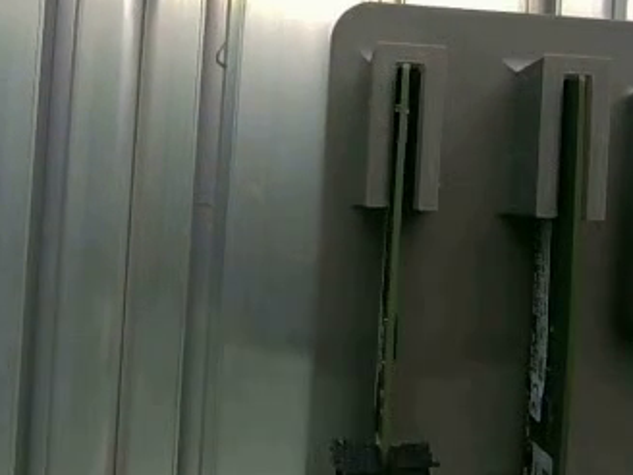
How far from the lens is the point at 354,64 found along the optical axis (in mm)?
182

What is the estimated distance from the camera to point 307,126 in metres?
0.186

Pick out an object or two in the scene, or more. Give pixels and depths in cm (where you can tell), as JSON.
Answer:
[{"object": "grey holder", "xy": [483, 350], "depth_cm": 18.3}, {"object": "ram", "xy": [390, 271]}]

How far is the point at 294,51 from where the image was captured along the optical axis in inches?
7.32

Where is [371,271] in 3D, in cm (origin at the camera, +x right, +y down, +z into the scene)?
(1.3, 0.8, 18.3)

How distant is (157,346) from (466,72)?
0.101m

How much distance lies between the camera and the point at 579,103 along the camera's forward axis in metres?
0.157

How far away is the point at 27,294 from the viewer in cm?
19.0

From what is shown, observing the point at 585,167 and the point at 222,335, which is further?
the point at 222,335

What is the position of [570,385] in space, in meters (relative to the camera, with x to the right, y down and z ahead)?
(0.054, 0.031, 0.163)

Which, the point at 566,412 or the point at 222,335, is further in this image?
the point at 222,335

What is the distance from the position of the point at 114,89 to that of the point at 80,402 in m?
0.077

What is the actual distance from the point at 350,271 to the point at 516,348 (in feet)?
0.144

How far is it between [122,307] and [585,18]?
0.135 metres

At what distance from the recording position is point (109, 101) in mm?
188

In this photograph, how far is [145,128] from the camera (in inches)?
7.42

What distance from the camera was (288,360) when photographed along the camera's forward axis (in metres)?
0.188
